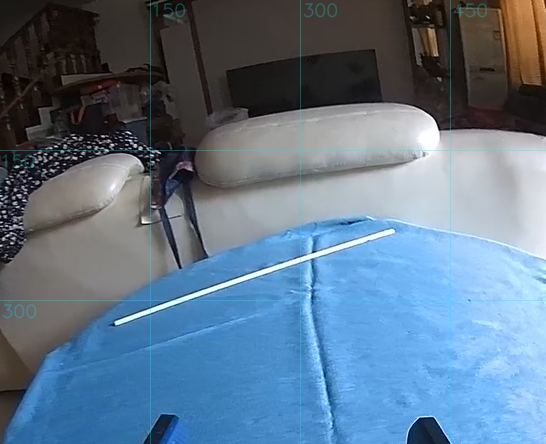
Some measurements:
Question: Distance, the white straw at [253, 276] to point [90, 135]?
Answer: 65.0cm

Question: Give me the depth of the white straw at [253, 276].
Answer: 75.0cm

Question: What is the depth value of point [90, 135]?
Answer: 105.5cm

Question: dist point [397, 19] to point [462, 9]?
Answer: 77.8cm

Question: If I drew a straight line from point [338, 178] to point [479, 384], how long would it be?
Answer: 57.5cm

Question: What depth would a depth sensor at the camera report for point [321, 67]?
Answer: 454.5cm

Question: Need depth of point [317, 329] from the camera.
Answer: 55.0cm

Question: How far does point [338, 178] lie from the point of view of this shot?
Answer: 89.3cm

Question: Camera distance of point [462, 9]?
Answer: 388.3cm

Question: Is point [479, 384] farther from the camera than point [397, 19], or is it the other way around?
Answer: Point [397, 19]

